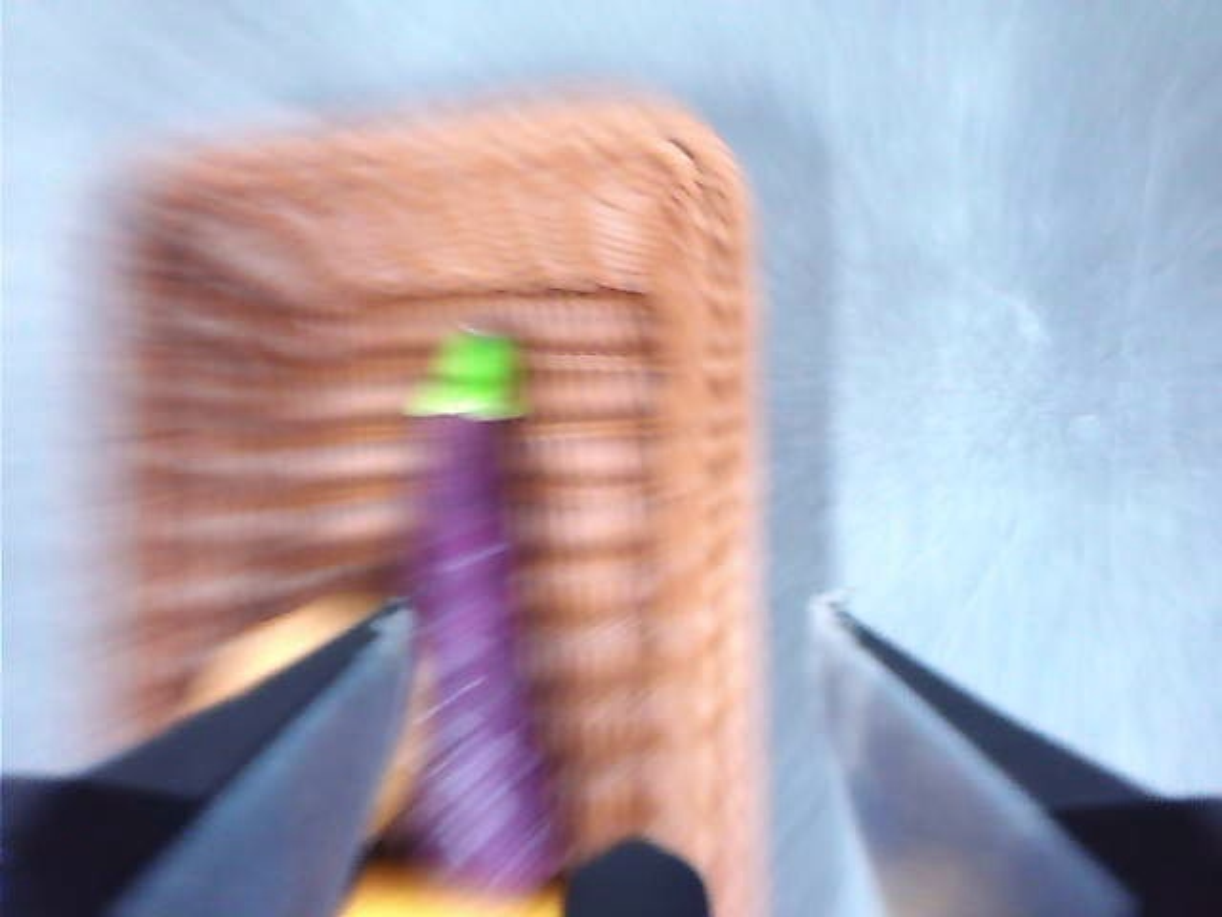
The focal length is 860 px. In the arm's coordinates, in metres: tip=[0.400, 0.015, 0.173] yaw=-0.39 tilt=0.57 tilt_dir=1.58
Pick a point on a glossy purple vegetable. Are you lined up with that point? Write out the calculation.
Glossy purple vegetable: pixel (482, 822)
Going straight down, the gripper lands at: (718, 630)
Gap right in the image ≈ 0.003 m
Gap up in the image ≈ -0.005 m
Image right, in the arm's axes = (cos(yaw), sin(yaw)) = (cos(-0.39), sin(-0.39)) = (0.925, -0.380)
Image up, in the arm's axes = (-sin(yaw), cos(yaw)) = (0.380, 0.925)
Move = gap right × image right + gap up × image up = 0.003 × (0.925, -0.380) + (-0.005) × (0.380, 0.925) = (0.001, -0.006) m
Target = tip + move = (0.400, 0.015) + (0.001, -0.006) = (0.401, 0.009) m
Distance to move = √(0.001² + (-0.006)²) = 0.006 m
Lined up (within 0.02 m)? 0.006 < 0.02, so yes
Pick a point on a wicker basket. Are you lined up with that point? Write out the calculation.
Wicker basket: pixel (308, 266)
Going straight down, the gripper lands at: (718, 630)
Gap right in the image ≈ -0.140 m
Gap up in the image ≈ 0.115 m
Image right, in the arm's axes = (cos(yaw), sin(yaw)) = (cos(-0.39), sin(-0.39)) = (0.925, -0.380)
Image up, in the arm's axes = (-sin(yaw), cos(yaw)) = (0.380, 0.925)
Move = gap right × image right + gap up × image up = -0.140 × (0.925, -0.380) + 0.115 × (0.380, 0.925) = (-0.086, 0.160) m
Target = tip + move = (0.400, 0.015) + (-0.086, 0.160) = (0.314, 0.175) m
Distance to move = √((-0.086)² + 0.160²) = 0.182 m
Lined up (within 0.02 m)? 0.182 ≥ 0.02, so no
